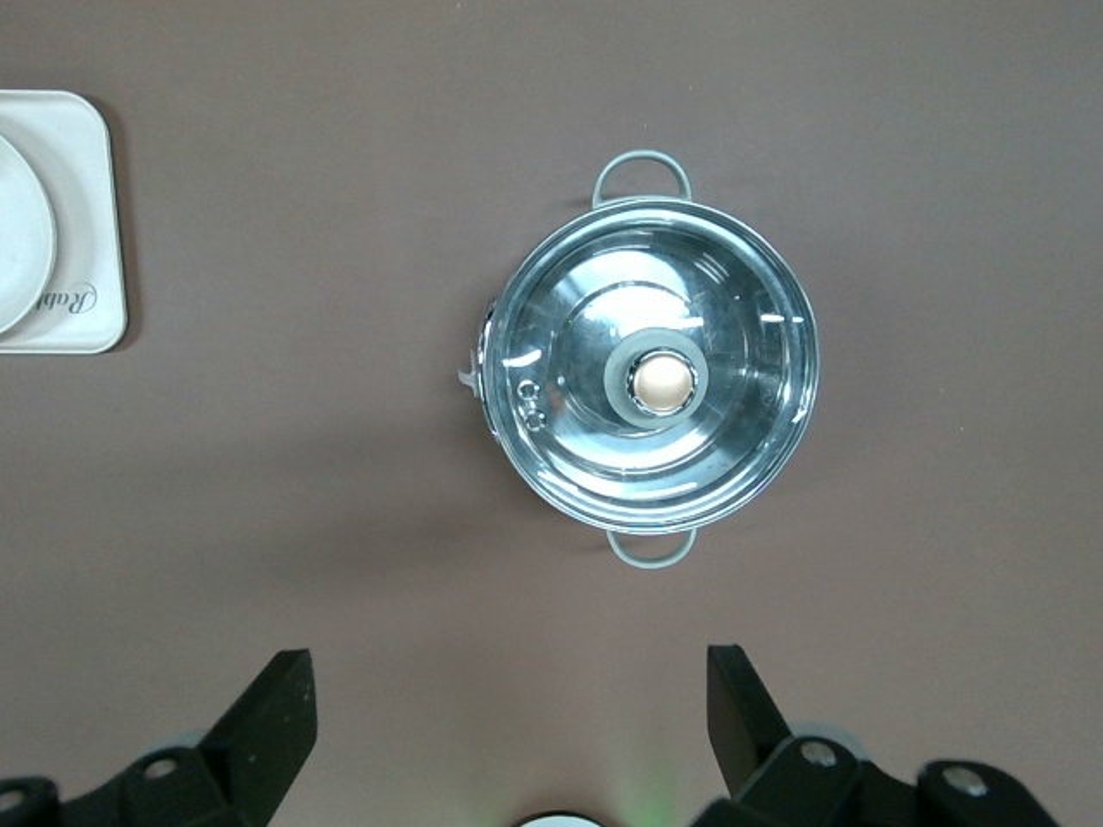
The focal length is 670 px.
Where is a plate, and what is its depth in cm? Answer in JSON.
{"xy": [28, 236], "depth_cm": 58.0}
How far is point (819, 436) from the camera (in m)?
0.618
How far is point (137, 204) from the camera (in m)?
0.581
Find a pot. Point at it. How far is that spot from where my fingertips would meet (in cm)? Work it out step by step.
Where the fingertips would meet: at (511, 659), depth ≈ 16.4 cm
Pot: at (645, 371), depth ≈ 43.0 cm
Forward = object depth - fingertip depth = 43.0 - 16.4 = 26.6 cm
Right of the fingertips ≈ 6.8 cm
Down from the fingertips ≈ -8.9 cm
Total distance = sqrt(forward^2 + right^2 + down^2) = sqrt(26.6^2 + 6.8^2 + (-8.9)^2) = 28.9 cm
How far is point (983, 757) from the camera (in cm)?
67.0
